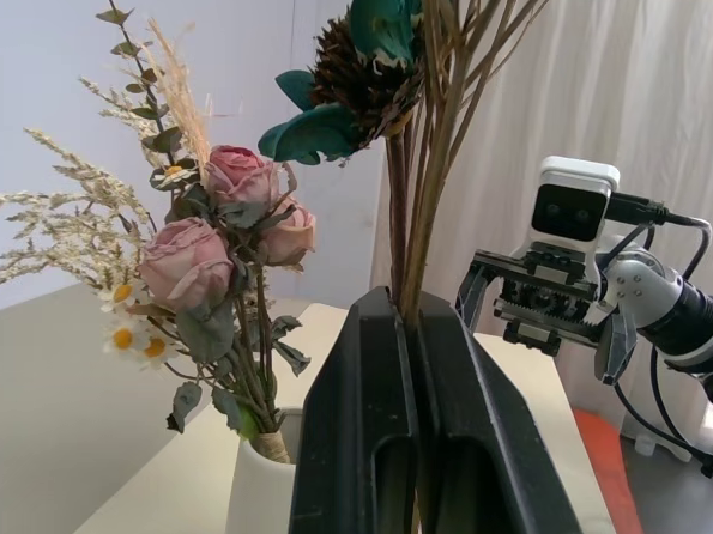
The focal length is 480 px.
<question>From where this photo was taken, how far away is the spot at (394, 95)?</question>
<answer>~0.084 m</answer>
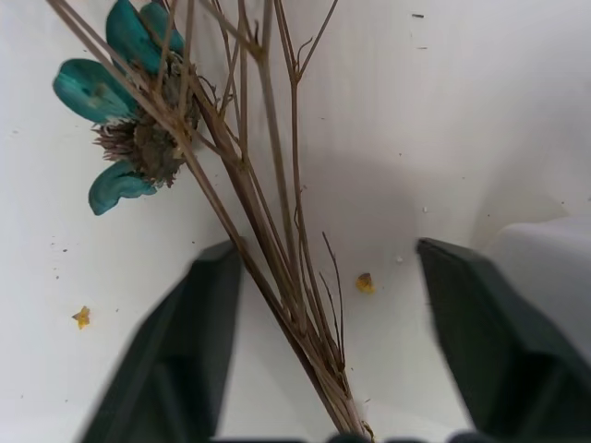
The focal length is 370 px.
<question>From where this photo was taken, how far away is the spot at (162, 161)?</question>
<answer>~0.106 m</answer>
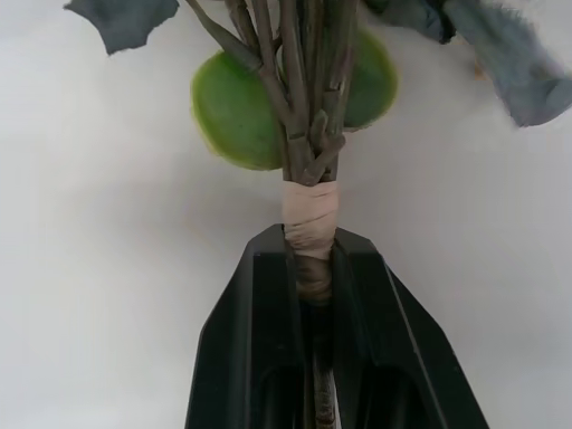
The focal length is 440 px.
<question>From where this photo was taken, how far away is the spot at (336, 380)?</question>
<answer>~0.079 m</answer>
